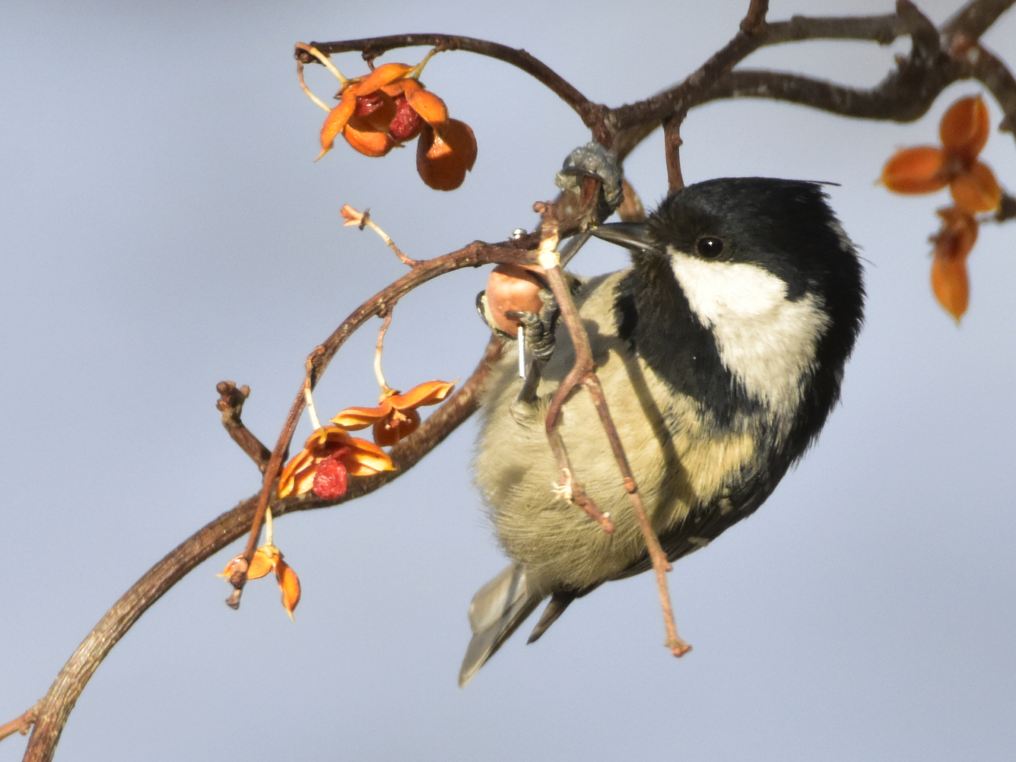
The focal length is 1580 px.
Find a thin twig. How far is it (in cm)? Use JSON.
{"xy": [599, 399], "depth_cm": 23.0}
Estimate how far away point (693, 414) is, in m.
0.356
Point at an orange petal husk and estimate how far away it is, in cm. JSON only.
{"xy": [953, 260], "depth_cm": 24.7}
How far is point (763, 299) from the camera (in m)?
0.344
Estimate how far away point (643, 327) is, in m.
0.353
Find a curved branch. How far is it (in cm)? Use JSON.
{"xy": [336, 343], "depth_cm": 23.4}
